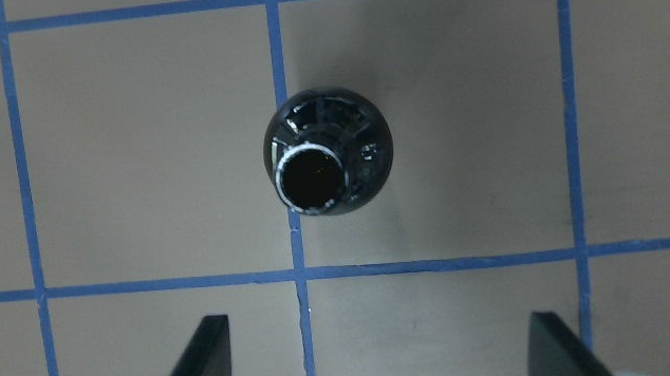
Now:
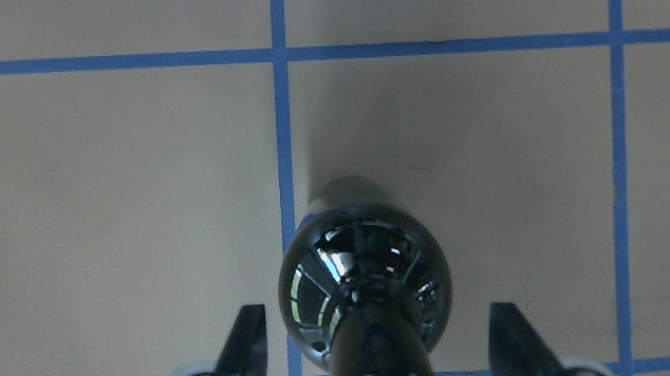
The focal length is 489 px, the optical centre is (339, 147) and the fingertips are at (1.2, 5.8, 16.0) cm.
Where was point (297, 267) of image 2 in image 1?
[273, 140]
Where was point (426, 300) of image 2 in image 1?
[369, 156]
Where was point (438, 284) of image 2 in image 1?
[380, 147]
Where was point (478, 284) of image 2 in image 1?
[449, 187]
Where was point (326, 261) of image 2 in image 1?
[292, 126]
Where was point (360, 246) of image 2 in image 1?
[321, 114]
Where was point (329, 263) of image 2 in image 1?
[295, 127]
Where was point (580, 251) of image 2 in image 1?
[536, 153]
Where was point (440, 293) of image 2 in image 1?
[380, 153]
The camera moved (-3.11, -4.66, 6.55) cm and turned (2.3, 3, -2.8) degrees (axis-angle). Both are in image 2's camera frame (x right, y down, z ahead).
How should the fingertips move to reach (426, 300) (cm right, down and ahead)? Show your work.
In image 1: (369, 156)
Lens distortion: small
Without the rotation = (369, 156) rotated by (-2.3, -3, 2.8) degrees = (342, 176)
Disparity in y = 176 - 300 = -124 px
Pixels from centre = 176 - 147 = 29 px
Depth = (focal length * move down - pixels from centre * move ahead) / disparity = (489 * (-4.66) - 29 * 6.55) / (-124) = (-2278.74 - 189.95) / (-124) = -2468.69 / (-124) = 19.9 cm
Right of the camera = (x - centre x) * depth / focal length = (426 - 339) * 19.9 / 489 = 3.5 cm
Down from the camera = (y - centre y) * depth / focal length = (300 - 147) * 19.9 / 489 = 6.2 cm
Offset = (right, down, depth) - fingertips = (3.5, 6.2, 19.9) - (1.2, 5.8, 16.0) = (2.3, 0.4, 3.9) cm
Between the fingers? no
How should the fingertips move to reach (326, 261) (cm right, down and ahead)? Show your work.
In image 1: (292, 126)
Lens distortion: small
Without the rotation = (292, 126) rotated by (-2.3, -3, 2.8) degrees = (267, 143)
Disparity in y = 143 - 261 = -118 px
Pixels from centre = 143 - 147 = -4 px
Depth = (focal length * move down - pixels from centre * move ahead) / disparity = (489 * (-4.66) - (-4) * 6.55) / (-118) = (-2278.74 - (-26.2)) / (-118) = -2252.54 / (-118) = 19.1 cm
Right of the camera = (x - centre x) * depth / focal length = (326 - 339) * 19.1 / 489 = -0.5 cm
Down from the camera = (y - centre y) * depth / focal length = (261 - 147) * 19.1 / 489 = 4.5 cm
Offset = (right, down, depth) - fingertips = (-0.5, 4.5, 19.1) - (1.2, 5.8, 16.0) = (-1.7, -1.3, 3.1) cm
Between the fingers? no
